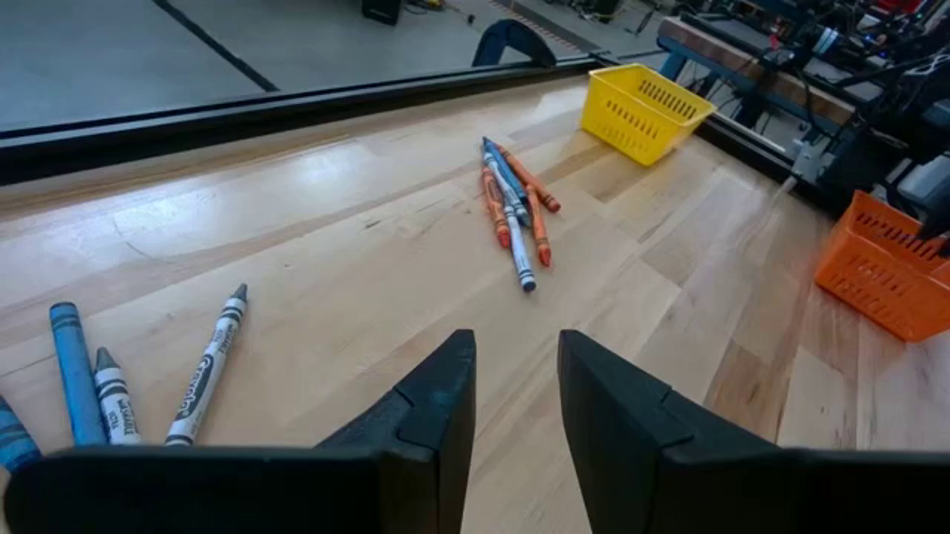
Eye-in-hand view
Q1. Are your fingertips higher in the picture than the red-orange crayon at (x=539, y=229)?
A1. No.

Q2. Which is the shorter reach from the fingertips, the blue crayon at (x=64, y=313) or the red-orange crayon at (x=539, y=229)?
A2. The blue crayon.

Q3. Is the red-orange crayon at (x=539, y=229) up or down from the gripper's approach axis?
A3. Down.

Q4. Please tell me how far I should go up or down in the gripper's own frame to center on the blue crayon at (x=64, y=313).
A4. 23 mm down.

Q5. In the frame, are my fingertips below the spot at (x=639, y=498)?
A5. No.

